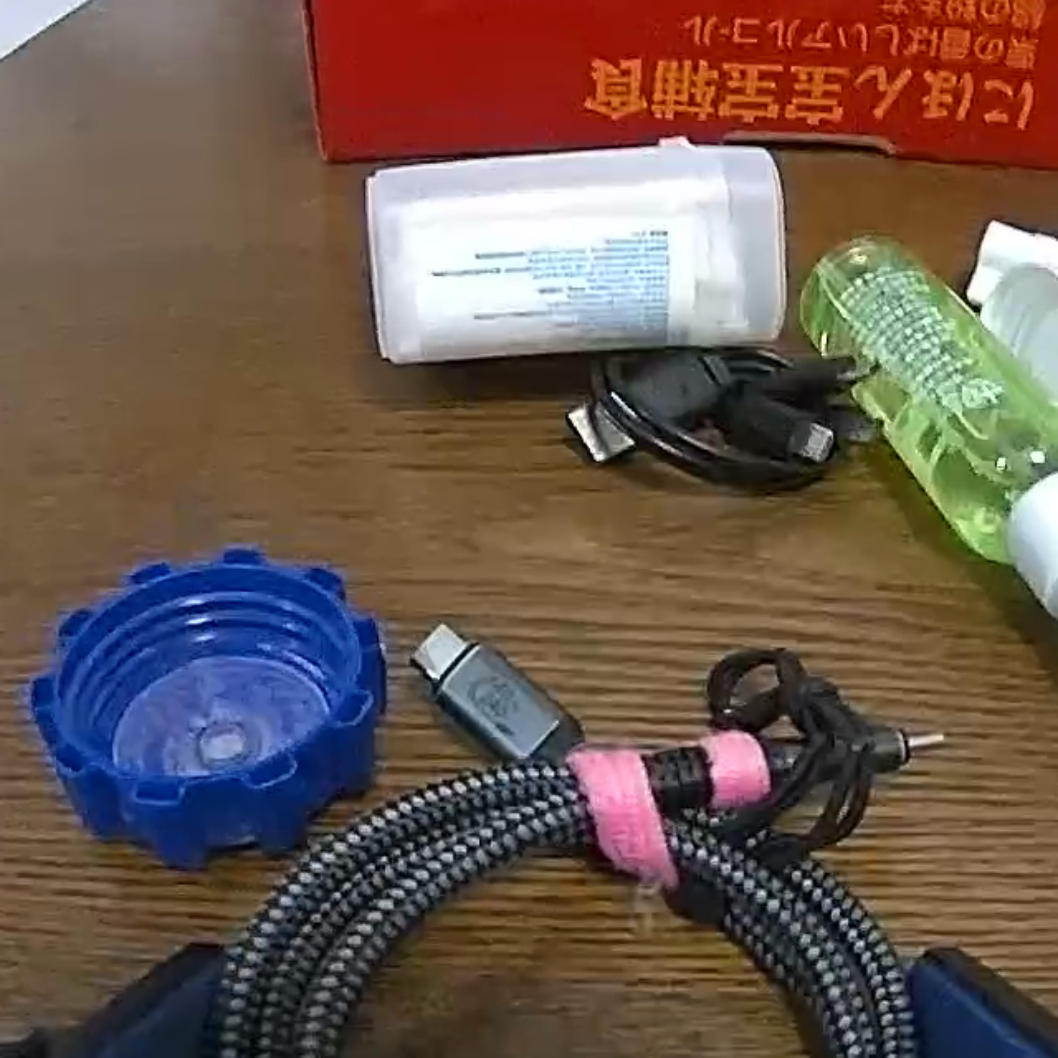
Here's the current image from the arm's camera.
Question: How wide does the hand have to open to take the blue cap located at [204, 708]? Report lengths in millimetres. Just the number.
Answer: 50

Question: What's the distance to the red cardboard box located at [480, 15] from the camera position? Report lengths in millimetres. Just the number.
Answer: 341

